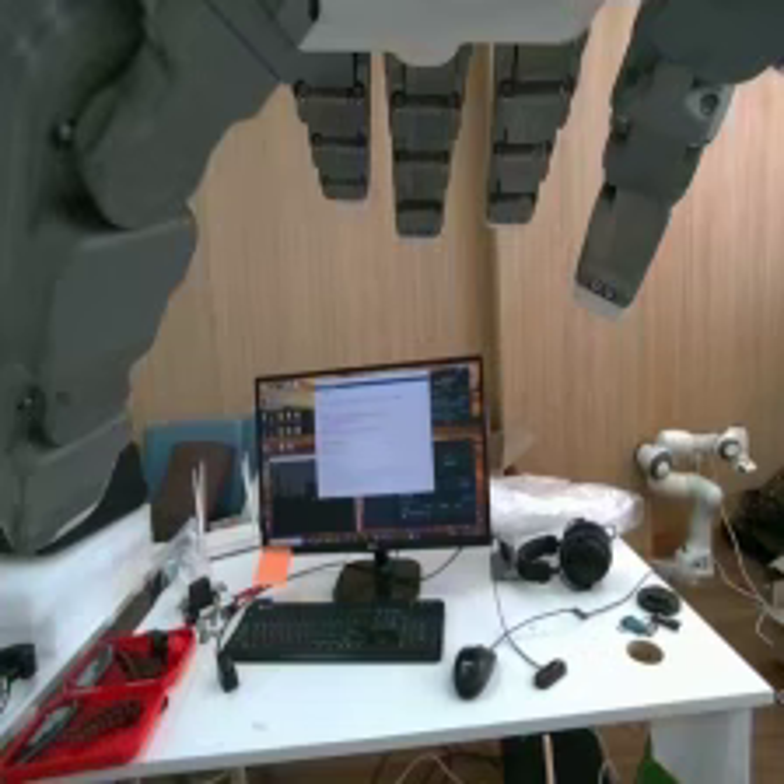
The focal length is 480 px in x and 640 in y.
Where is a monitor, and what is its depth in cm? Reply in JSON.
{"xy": [376, 456], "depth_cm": 109.6}
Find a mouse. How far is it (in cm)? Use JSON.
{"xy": [470, 670], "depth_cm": 80.4}
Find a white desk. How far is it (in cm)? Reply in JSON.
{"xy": [565, 701], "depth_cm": 76.5}
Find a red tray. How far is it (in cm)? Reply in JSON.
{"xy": [152, 708], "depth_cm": 79.7}
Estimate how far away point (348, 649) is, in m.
0.908
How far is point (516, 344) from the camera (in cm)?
256.5
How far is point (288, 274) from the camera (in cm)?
263.3
